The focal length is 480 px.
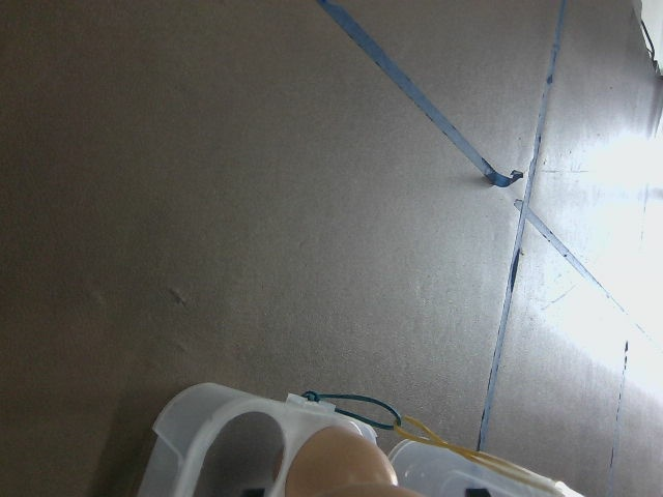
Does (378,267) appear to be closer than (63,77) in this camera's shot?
No

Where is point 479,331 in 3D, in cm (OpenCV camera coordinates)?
(11.4, 6.3, 37.4)

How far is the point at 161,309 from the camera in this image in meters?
0.188

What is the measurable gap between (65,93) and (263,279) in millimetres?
107

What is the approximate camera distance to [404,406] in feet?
1.004

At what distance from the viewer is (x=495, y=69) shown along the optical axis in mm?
381

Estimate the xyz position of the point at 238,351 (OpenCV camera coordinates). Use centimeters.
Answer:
(-4.2, 4.5, 21.5)

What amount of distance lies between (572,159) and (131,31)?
47.0cm

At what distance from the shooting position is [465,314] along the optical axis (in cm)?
35.9

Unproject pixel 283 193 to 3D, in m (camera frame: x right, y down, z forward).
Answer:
(-0.023, -0.028, 0.231)

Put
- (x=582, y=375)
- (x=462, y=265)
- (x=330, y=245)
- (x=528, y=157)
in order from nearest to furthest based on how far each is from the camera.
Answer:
(x=330, y=245), (x=462, y=265), (x=528, y=157), (x=582, y=375)

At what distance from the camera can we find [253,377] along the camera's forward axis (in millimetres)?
221

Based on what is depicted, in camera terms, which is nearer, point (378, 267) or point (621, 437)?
point (378, 267)

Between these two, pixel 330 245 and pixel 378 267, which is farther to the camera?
pixel 378 267

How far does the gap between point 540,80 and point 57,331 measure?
44.3cm

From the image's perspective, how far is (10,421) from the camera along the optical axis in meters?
0.153

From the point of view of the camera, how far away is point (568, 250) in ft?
1.673

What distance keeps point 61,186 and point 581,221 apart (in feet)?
1.736

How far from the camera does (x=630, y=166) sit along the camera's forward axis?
68.1cm

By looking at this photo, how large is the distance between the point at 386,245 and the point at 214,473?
0.155 meters

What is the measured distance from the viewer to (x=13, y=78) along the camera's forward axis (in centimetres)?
15.1

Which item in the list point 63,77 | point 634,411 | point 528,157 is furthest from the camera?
point 634,411

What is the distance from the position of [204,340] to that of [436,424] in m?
0.200
